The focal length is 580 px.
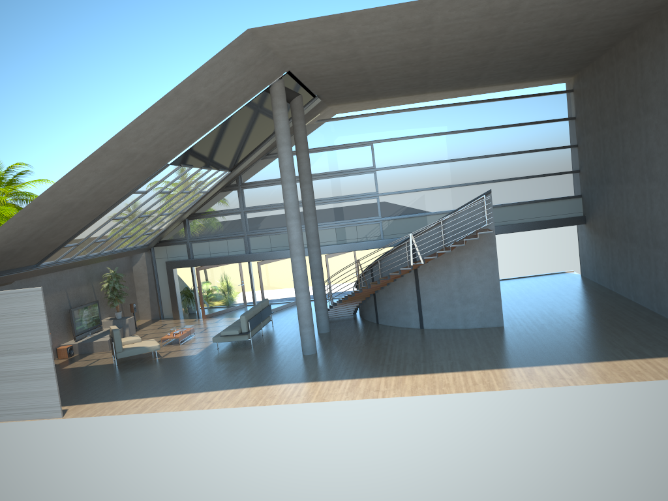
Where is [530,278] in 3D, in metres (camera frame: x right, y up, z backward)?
(7.56, -1.07, -22.32)

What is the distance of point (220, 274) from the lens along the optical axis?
22442 mm

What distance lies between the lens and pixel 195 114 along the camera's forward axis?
12.9 m

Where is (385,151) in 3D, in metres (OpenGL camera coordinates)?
(1.83, 3.50, -20.37)

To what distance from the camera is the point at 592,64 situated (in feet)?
59.0

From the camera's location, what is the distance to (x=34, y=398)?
12069 mm

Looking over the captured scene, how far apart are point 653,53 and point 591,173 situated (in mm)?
6182

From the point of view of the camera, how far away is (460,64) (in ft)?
52.3

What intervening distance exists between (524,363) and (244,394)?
5858 mm

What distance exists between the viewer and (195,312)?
23.5 m

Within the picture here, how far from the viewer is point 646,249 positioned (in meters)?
15.2

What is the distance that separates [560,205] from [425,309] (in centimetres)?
793

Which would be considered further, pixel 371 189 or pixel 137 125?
pixel 371 189

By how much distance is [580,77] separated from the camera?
1932 cm

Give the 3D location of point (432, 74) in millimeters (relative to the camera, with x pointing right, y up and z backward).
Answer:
(2855, 5112, -16822)

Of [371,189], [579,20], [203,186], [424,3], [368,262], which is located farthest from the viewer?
[368,262]

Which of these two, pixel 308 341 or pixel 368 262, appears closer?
pixel 308 341

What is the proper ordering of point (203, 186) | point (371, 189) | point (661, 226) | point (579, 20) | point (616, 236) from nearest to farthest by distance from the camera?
1. point (579, 20)
2. point (661, 226)
3. point (616, 236)
4. point (203, 186)
5. point (371, 189)

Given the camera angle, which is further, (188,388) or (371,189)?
(371,189)

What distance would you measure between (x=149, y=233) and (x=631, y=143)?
1545 cm

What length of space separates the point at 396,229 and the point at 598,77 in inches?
312

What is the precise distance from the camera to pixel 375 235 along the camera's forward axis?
20.7m

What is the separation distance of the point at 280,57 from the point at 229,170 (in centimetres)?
713
